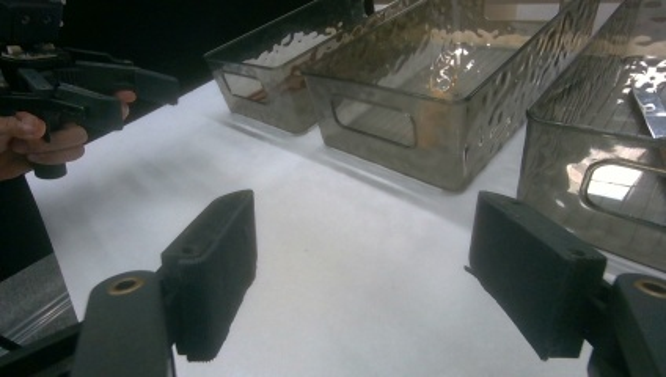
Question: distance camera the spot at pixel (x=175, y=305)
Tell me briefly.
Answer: It's roughly 6.4 cm from the lens.

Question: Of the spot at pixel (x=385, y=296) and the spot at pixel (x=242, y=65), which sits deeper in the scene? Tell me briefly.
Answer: My answer is the spot at pixel (x=242, y=65).

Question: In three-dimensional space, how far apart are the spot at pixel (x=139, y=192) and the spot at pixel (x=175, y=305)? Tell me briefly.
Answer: About 33.7 cm.

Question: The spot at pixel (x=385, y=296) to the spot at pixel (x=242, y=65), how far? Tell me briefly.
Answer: Around 27.3 cm, point to point.

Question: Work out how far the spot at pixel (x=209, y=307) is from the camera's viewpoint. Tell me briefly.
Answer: Depth: 6.6 cm.

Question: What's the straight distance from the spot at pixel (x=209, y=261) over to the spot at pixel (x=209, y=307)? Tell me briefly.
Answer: Straight line: 0.9 cm.

